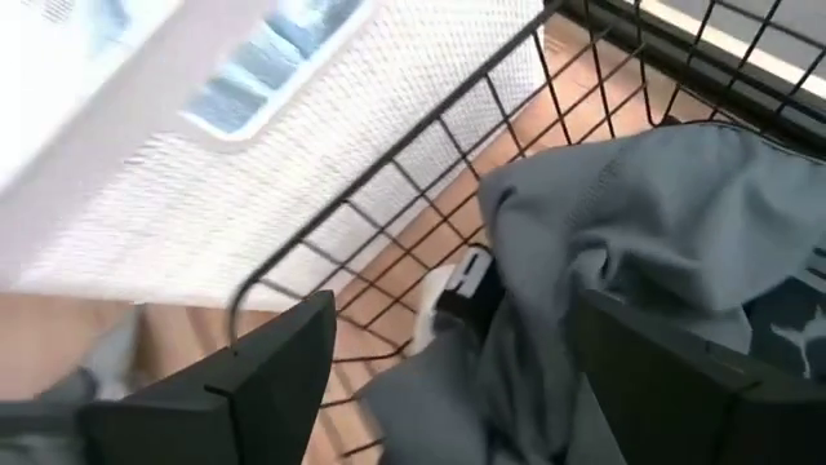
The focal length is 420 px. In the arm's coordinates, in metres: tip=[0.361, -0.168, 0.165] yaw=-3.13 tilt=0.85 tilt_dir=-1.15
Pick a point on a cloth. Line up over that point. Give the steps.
Cloth: pixel (666, 217)
Where the gripper would land: (515, 340)
Gap right in the image ≈ 0.057 m
Gap up in the image ≈ 0.034 m
Image right, in the arm's axes = (cos(yaw), sin(yaw)) = (cos(-3.13), sin(-3.13)) = (-1.000, -0.012)
Image up, in the arm's axes = (-sin(yaw), cos(yaw)) = (0.012, -1.000)
Move = gap right × image right + gap up × image up = 0.057 × (-1.000, -0.012) + 0.034 × (0.012, -1.000) = (-0.057, -0.035) m
New position = tip + move = (0.361, -0.168) + (-0.057, -0.035) = (0.304, -0.203) m
Distance to move = √((-0.057)² + (-0.035)²) = 0.067 m
Lined up before the move (within 0.02 m)? 0.067 ≥ 0.02, so no
